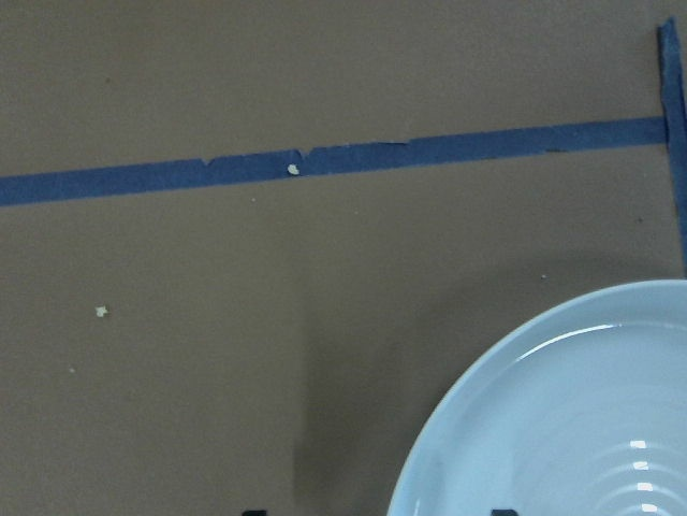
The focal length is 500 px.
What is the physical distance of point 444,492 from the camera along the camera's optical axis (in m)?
0.160

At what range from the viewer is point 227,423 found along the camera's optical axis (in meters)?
0.166

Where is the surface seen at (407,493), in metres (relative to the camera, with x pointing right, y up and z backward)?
(0.020, -0.073, -0.157)

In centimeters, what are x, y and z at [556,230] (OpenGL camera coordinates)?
(7.5, 1.1, -17.6)

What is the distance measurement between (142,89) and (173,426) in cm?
11.3

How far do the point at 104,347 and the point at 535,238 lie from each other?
151 mm

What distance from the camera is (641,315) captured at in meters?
0.166

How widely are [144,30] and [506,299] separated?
155mm

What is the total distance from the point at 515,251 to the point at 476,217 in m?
0.018

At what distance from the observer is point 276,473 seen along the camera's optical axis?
166mm

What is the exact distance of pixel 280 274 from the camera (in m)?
0.169

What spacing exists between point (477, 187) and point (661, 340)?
8.0cm

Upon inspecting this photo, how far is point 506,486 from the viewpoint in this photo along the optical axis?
0.540 feet

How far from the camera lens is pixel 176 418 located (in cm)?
16.5

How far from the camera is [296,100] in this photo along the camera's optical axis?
0.172 meters

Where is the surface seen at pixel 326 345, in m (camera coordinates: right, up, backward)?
(-0.006, -0.029, -0.169)

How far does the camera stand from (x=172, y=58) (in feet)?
0.559

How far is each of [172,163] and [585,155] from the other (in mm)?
145
